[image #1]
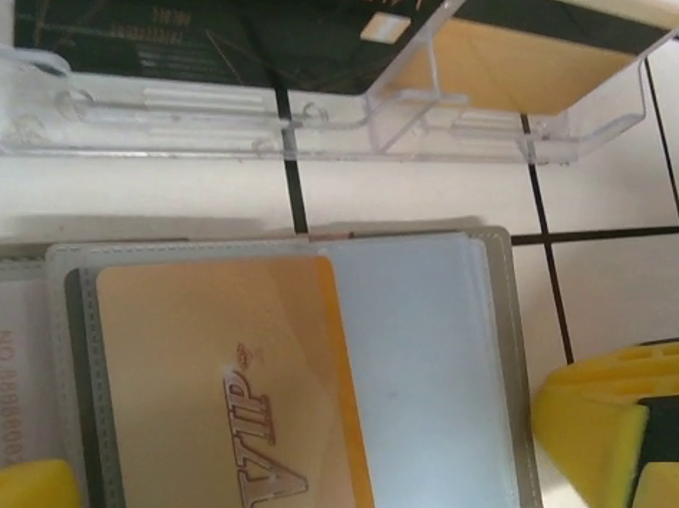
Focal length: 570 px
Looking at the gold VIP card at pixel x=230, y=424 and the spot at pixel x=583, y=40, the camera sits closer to the gold VIP card at pixel x=230, y=424.
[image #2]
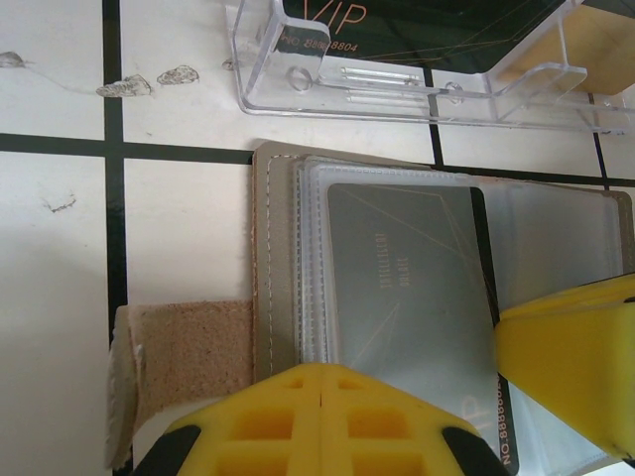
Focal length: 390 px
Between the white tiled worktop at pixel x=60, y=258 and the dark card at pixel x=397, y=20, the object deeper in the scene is the dark card.
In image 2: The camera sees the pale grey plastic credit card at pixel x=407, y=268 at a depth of 108 millimeters.
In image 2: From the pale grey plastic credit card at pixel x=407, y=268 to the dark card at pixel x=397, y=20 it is 70 millimeters.
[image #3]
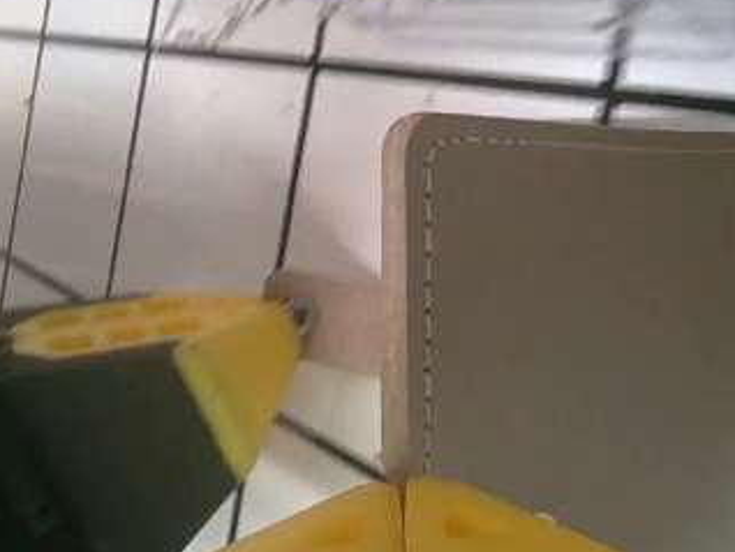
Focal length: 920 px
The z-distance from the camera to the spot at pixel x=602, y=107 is 185 millimeters.
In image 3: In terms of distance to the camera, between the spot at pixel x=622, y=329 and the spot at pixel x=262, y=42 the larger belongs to the spot at pixel x=262, y=42.
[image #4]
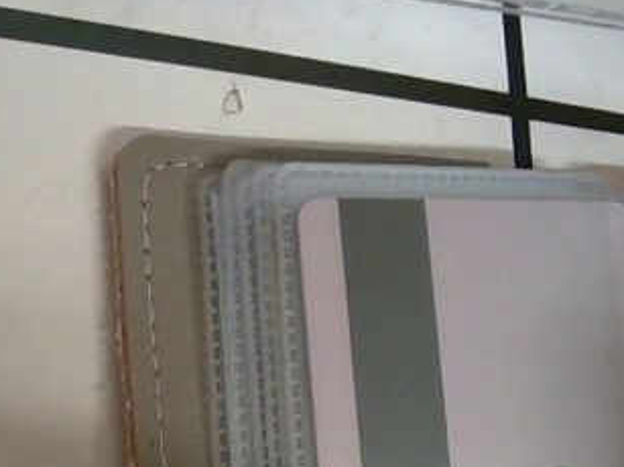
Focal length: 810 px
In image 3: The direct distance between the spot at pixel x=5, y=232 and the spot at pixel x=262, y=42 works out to 203 millimeters.
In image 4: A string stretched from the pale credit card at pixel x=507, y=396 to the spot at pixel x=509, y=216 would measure 26 millimeters.
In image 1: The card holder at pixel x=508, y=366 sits 170 millimeters from the camera.
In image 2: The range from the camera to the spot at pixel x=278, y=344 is 94 millimeters.
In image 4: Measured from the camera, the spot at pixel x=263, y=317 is 97 millimeters away.
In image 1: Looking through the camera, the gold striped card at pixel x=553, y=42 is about 169 millimeters away.
